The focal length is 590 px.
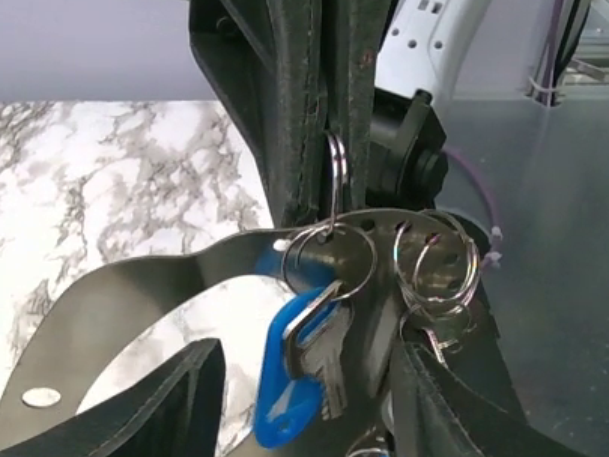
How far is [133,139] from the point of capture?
656 millimetres

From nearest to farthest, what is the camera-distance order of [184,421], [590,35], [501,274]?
1. [184,421]
2. [501,274]
3. [590,35]

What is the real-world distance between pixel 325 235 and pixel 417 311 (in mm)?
28

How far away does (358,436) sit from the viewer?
0.508ft

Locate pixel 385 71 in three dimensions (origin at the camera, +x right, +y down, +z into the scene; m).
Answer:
(0.058, -0.111, 0.430)

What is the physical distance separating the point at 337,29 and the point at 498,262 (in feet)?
1.399

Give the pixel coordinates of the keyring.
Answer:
(337, 185)

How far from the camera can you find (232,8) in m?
0.151

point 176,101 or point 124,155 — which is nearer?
point 124,155

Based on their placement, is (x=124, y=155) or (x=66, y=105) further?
(x=66, y=105)

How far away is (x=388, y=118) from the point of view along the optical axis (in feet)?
1.371

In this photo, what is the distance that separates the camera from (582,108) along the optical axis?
73.1cm

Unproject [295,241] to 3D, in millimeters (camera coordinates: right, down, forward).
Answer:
(-2, 3, 131)

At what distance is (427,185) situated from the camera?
420 millimetres

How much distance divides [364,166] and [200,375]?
0.058 meters

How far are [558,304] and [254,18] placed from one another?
0.416m

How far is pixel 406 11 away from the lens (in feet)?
1.411

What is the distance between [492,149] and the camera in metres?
0.656
